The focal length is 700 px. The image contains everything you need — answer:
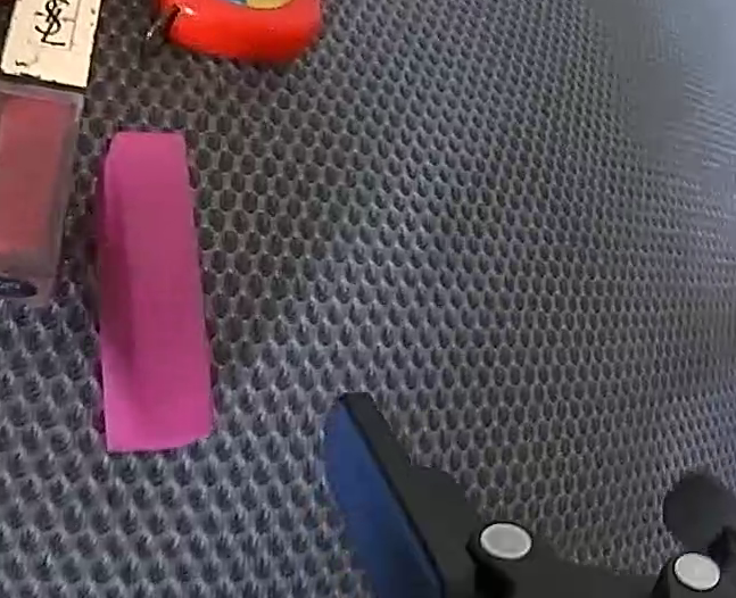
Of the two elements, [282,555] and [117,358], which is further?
[282,555]

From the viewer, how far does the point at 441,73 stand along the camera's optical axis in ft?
0.772

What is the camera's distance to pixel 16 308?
142mm

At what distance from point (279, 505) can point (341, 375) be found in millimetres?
37

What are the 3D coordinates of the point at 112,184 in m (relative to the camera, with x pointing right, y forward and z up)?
(-0.050, 0.129, 0.022)

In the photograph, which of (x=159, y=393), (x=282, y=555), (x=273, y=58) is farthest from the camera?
(x=273, y=58)

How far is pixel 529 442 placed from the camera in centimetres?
21.1

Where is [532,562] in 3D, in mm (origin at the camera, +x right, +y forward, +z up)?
(22, 81, -32)

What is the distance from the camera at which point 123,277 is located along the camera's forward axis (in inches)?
4.97

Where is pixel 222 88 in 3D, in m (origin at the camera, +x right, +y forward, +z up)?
(-0.039, 0.185, 0.059)

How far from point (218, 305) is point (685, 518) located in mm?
139

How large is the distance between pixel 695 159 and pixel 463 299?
0.606 ft

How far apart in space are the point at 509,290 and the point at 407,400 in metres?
0.056

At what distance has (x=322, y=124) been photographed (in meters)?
0.199

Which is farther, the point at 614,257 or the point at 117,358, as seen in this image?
the point at 614,257

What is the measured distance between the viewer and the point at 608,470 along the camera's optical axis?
9.03 inches

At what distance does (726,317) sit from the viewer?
297mm

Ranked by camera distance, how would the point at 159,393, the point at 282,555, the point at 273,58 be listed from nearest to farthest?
the point at 159,393, the point at 282,555, the point at 273,58

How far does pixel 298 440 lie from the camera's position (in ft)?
0.565

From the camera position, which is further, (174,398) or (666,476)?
(666,476)

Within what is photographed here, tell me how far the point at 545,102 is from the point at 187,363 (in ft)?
0.627

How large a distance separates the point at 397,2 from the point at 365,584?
0.616ft

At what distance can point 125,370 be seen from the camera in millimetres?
127
